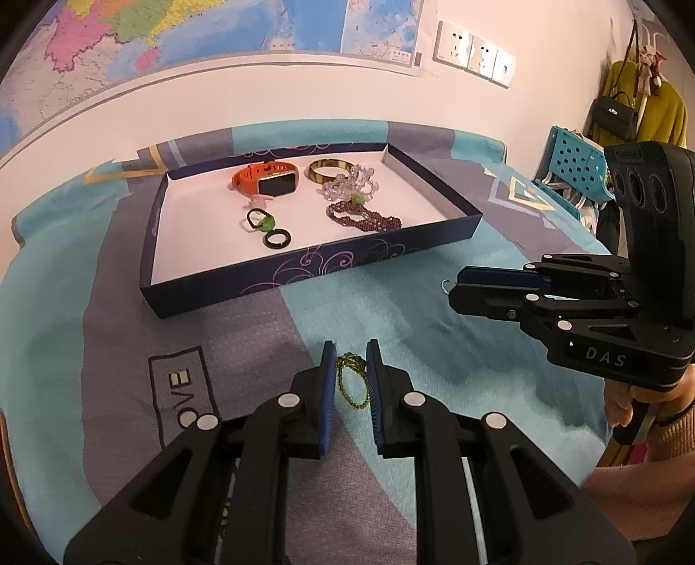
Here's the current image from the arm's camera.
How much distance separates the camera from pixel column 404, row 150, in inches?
Roughly 17.3 in.
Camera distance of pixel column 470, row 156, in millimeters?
Depth: 510 mm.
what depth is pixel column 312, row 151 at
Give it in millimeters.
It's about 305 mm away.
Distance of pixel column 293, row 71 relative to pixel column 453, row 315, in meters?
I'd say 0.374 m.
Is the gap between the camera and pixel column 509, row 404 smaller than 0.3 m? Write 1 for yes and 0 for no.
1
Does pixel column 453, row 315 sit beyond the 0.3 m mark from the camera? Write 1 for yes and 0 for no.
0
